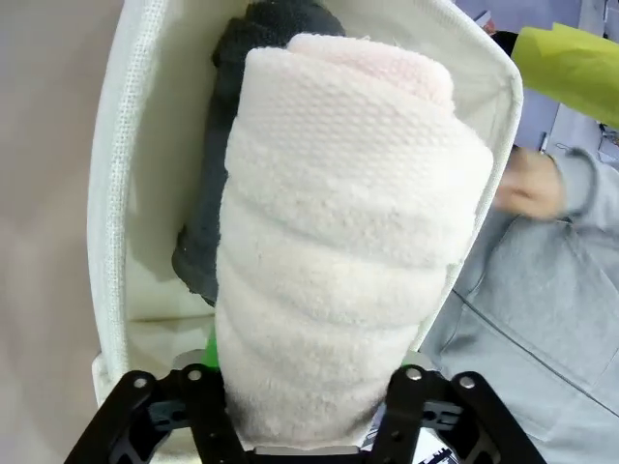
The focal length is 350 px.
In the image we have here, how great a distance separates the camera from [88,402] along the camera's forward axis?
27.8 centimetres

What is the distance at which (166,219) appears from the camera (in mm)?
245

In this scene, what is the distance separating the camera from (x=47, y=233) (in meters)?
0.200

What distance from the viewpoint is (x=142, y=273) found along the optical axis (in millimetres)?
252

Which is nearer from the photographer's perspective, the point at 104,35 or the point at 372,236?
the point at 372,236

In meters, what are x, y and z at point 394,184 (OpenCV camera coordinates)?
(0.017, -0.011, 0.068)

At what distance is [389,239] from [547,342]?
0.426 m

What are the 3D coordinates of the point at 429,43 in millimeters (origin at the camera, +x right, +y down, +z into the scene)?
(70, -115, 175)

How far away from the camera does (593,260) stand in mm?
340

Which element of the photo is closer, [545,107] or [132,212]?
[132,212]

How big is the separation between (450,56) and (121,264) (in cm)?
20.4

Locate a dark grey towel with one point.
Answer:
[211, 203]

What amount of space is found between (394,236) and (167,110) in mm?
197

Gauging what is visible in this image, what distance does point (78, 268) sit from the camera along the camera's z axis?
225 millimetres

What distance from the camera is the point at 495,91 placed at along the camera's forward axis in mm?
190

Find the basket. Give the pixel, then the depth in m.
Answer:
(111, 193), 0.096 m

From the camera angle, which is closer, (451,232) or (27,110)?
(451,232)

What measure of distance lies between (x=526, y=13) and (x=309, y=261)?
2.239 metres

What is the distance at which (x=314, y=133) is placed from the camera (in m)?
0.069
